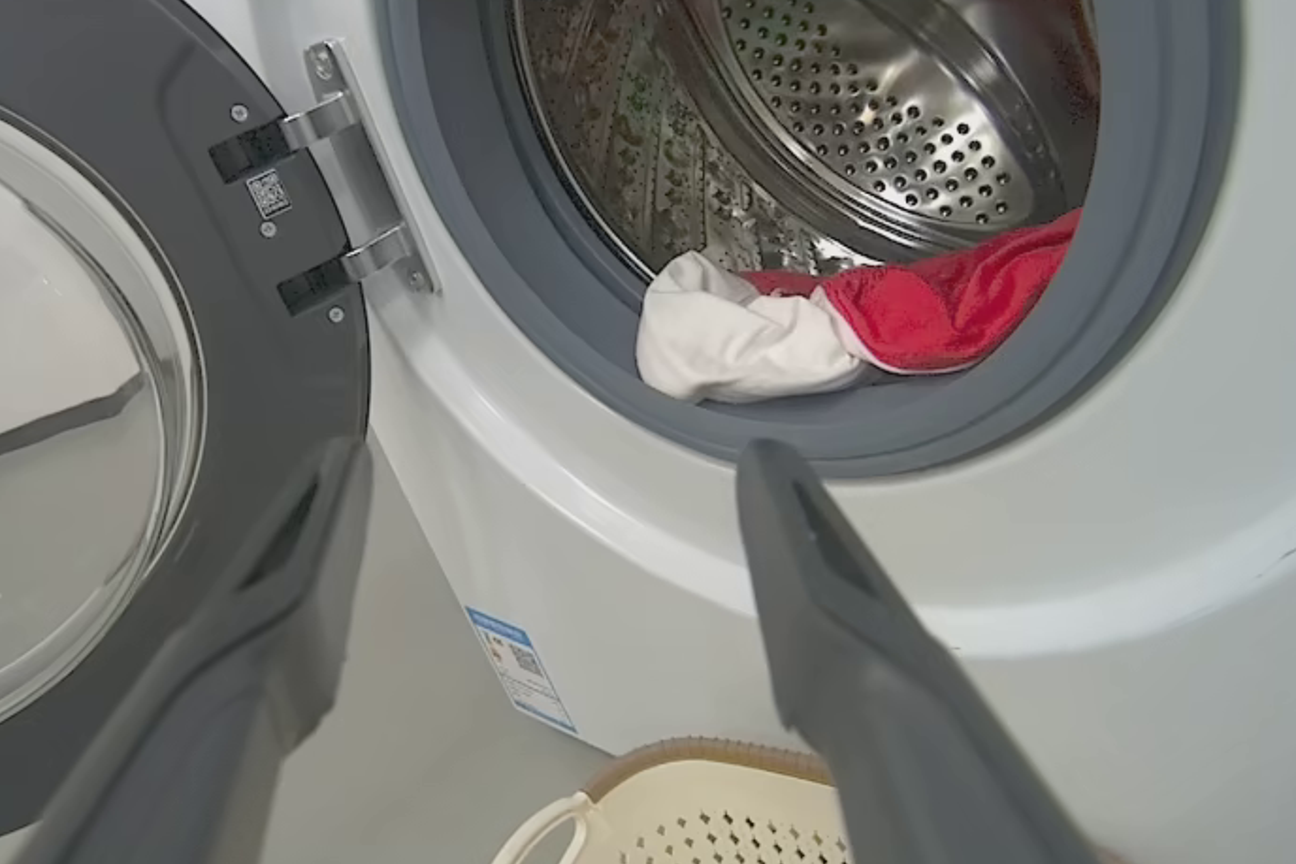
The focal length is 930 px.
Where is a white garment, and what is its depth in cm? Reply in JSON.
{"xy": [739, 343], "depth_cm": 41.3}
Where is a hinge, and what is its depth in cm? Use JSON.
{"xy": [328, 123], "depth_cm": 44.5}
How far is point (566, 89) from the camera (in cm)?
49.6
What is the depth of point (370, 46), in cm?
42.3
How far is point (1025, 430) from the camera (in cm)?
31.1
